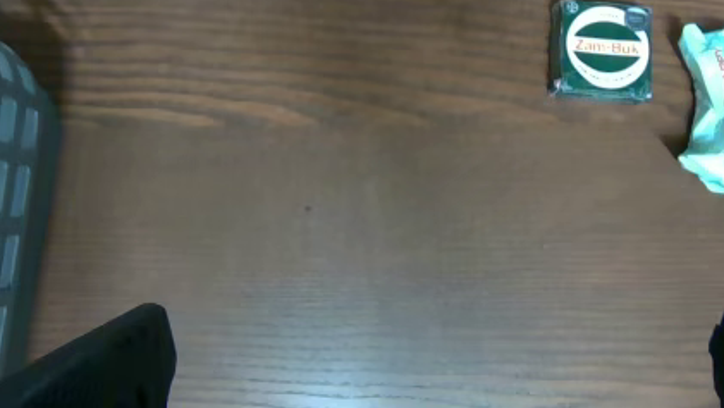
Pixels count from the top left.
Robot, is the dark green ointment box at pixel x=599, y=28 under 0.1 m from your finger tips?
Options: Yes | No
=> No
